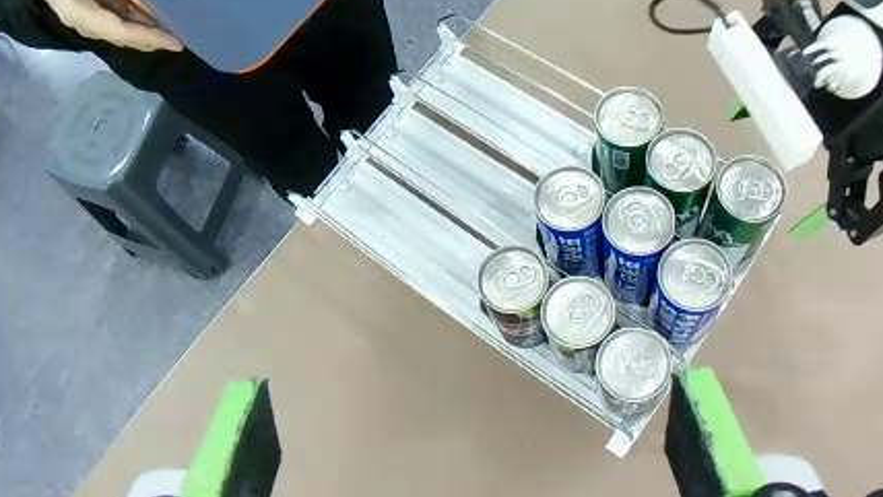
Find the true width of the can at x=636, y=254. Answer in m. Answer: 0.043 m.
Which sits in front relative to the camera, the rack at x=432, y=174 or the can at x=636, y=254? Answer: The can.
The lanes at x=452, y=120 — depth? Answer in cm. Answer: 72.7 cm.
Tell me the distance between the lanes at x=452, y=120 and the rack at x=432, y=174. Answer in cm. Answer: 6.0 cm.
